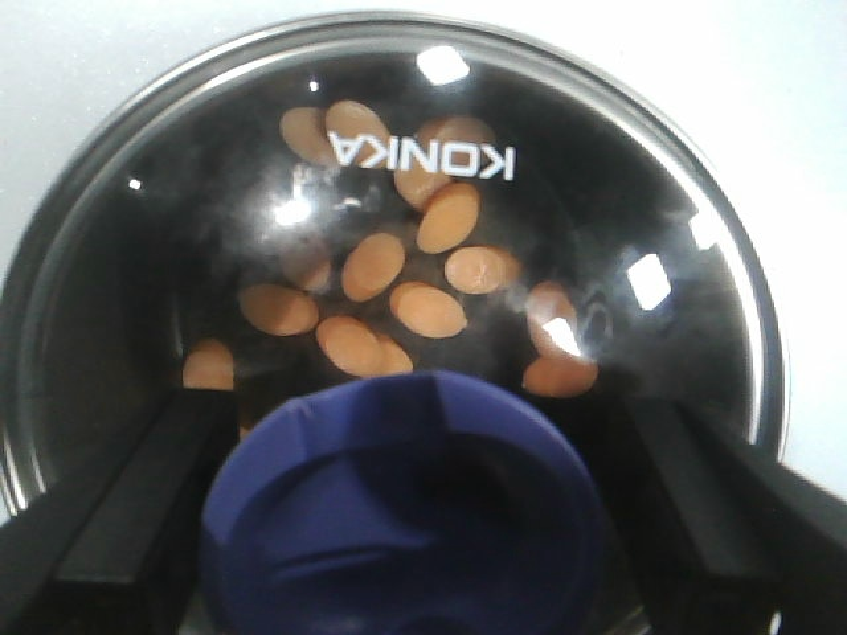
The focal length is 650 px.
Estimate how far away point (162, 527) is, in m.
0.075
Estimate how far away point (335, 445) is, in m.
0.086
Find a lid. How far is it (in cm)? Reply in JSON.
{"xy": [348, 197], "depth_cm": 13.3}
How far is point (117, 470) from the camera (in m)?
0.082
